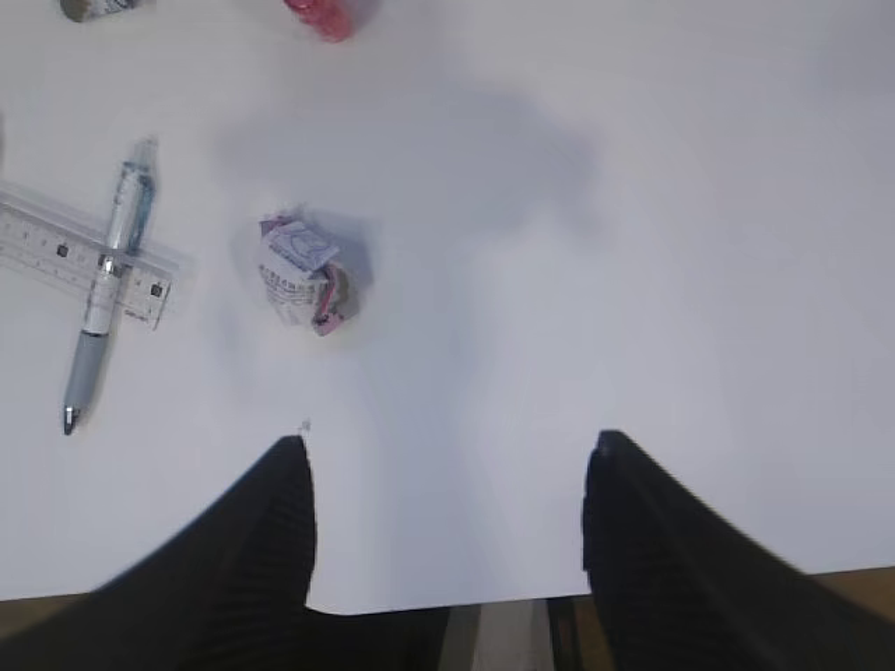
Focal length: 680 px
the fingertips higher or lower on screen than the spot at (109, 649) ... higher
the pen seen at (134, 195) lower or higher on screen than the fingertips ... higher
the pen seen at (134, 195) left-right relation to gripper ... left
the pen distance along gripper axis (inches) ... 8.7
